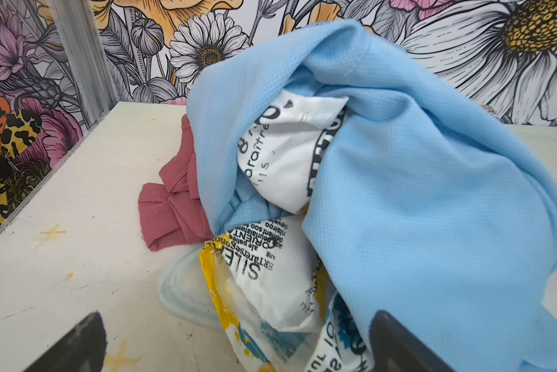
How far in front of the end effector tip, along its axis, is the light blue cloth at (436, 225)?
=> 4.8 cm more.
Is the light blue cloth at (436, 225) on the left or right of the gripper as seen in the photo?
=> Right.
